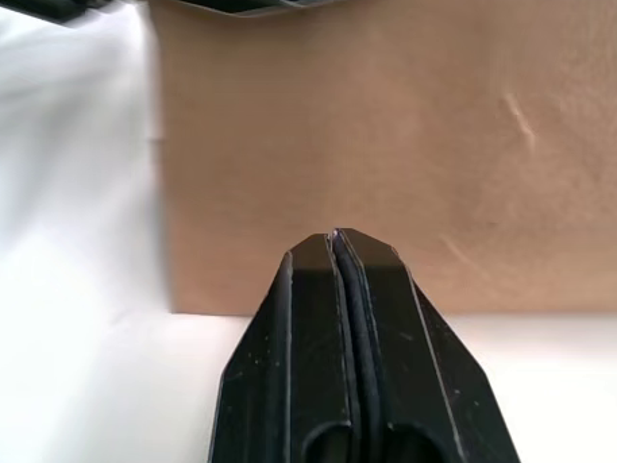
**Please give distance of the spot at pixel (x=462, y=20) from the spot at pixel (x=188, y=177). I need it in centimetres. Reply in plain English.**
The segment joining the spot at pixel (x=462, y=20) and the spot at pixel (x=188, y=177) has a length of 6.3cm.

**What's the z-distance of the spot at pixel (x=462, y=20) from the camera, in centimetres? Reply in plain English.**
The picture puts the spot at pixel (x=462, y=20) at a depth of 9.2cm.

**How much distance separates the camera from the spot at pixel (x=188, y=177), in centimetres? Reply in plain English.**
The camera sees the spot at pixel (x=188, y=177) at a depth of 11.5cm.

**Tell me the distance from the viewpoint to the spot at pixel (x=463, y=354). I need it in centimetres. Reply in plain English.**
The range from the camera to the spot at pixel (x=463, y=354) is 6.6cm.

